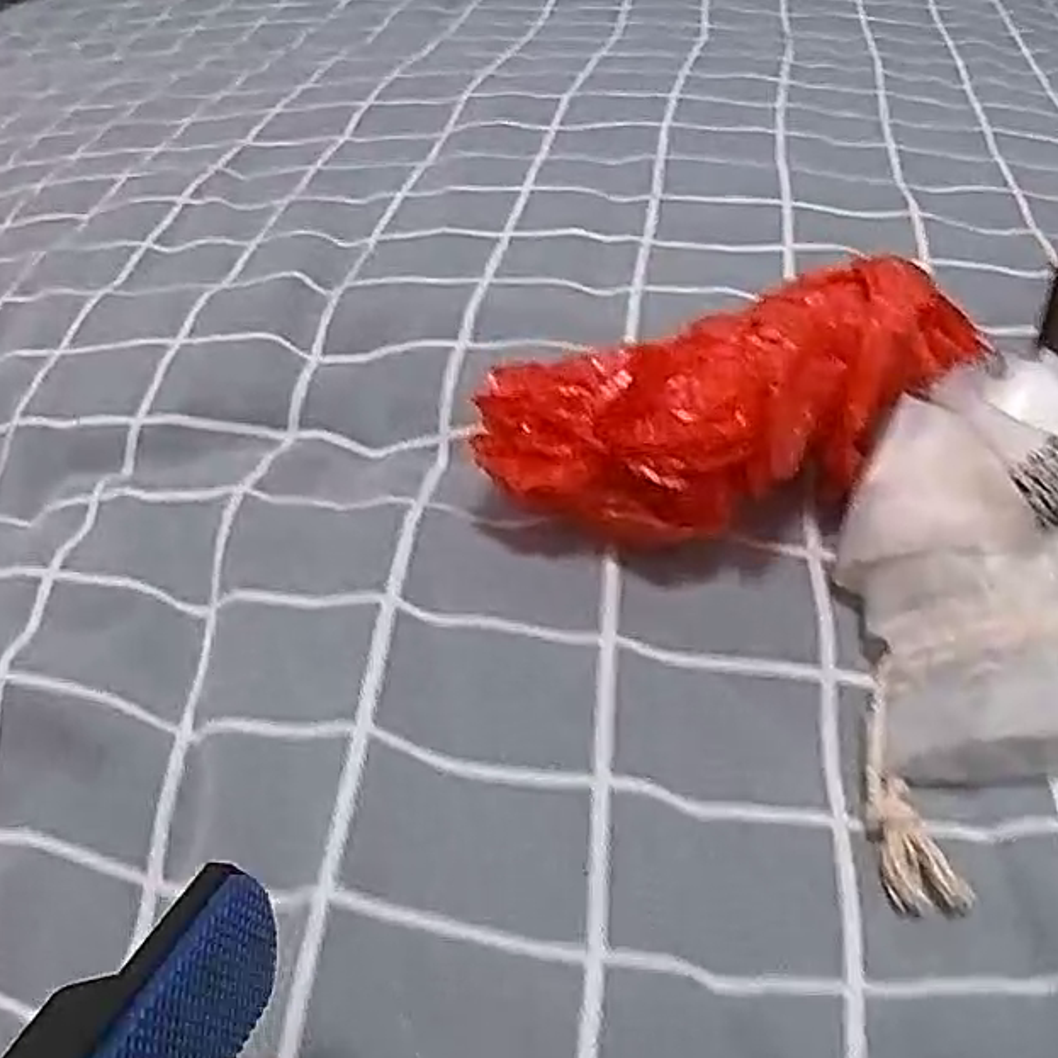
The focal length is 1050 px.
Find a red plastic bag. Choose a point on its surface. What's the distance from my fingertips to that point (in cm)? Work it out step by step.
Where the fingertips would meet: at (685, 866), depth ≈ 13.1 cm
Red plastic bag: at (635, 438), depth ≈ 21.6 cm
Forward = object depth - fingertip depth = 21.6 - 13.1 = 8.5 cm
Right of the fingertips ≈ -1.0 cm
Down from the fingertips ≈ -6.7 cm
Straight-line distance = sqrt(forward^2 + right^2 + down^2) = sqrt(8.5^2 + (-1.0)^2 + (-6.7)^2) = 10.9 cm
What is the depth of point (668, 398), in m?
0.215
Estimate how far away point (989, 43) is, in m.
0.558
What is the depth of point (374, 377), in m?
0.291
